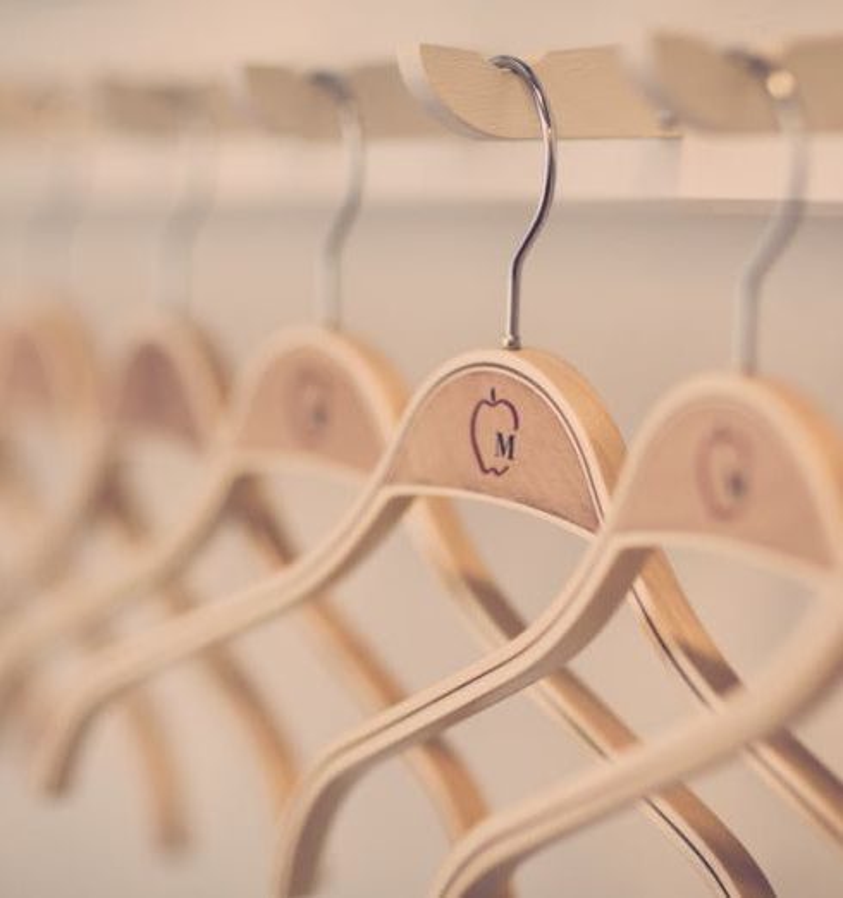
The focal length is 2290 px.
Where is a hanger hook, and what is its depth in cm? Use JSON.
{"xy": [783, 212], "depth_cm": 77.1}
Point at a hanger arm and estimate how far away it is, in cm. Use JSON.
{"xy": [365, 675], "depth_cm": 93.9}
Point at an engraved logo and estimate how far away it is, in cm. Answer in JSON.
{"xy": [494, 434], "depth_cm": 79.5}
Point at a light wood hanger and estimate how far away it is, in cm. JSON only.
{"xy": [399, 494], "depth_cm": 83.6}
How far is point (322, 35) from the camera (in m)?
1.089
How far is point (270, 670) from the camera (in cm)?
117.6
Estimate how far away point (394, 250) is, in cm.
109.1
